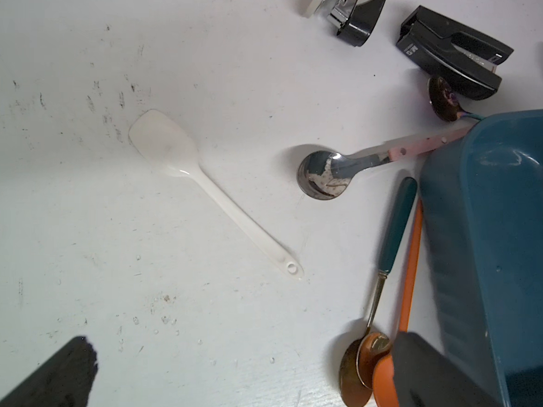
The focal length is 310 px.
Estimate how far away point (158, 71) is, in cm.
27.5
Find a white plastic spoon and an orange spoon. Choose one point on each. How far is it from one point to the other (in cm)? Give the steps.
White plastic spoon: at (157, 135), depth ≈ 26.5 cm
Orange spoon: at (382, 378), depth ≈ 25.1 cm
Offset across the image ≈ 26.2 cm
Depth offset = 26.5 - 25.1 = 1.4 cm
Total distance = sqrt(offset across the image^2 + depth offset^2) = sqrt(26.2^2 + 1.4^2) = 26.2 cm
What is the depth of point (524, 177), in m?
0.307
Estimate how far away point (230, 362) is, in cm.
24.7
